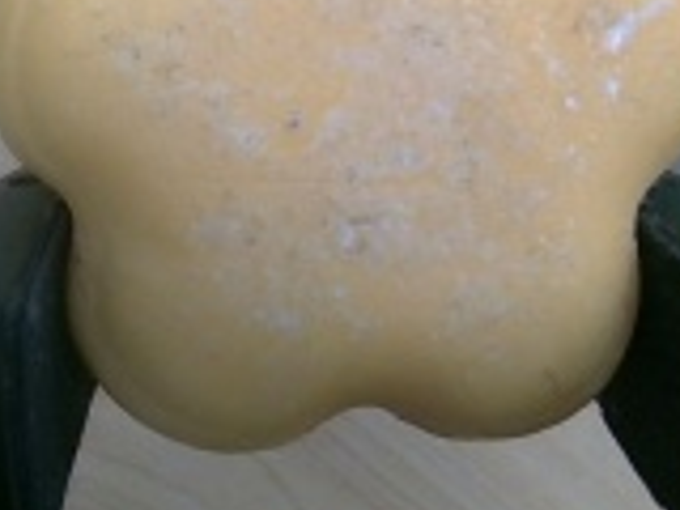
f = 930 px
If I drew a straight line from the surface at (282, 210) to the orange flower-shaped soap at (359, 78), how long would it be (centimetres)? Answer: 1.2
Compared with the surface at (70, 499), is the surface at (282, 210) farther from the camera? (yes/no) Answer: no
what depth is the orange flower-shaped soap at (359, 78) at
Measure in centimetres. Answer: 7.3
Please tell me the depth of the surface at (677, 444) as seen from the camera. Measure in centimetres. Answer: 8.3
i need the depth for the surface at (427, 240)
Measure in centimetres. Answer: 7.7
